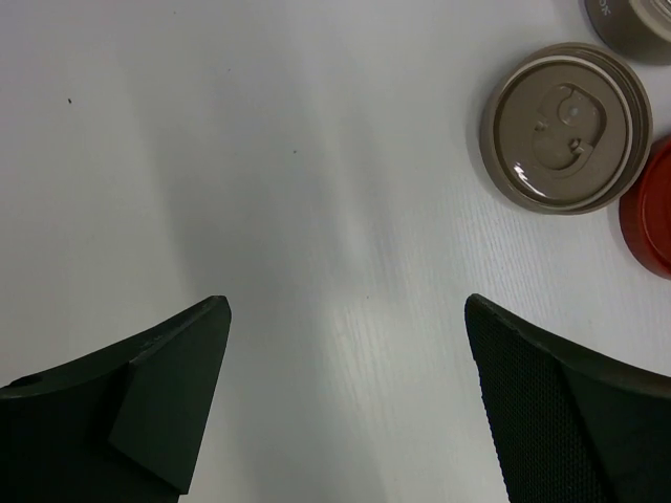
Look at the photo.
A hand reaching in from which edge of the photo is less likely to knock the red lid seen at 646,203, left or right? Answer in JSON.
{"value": "left"}
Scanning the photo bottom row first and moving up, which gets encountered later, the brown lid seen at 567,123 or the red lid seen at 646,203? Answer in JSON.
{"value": "the brown lid"}
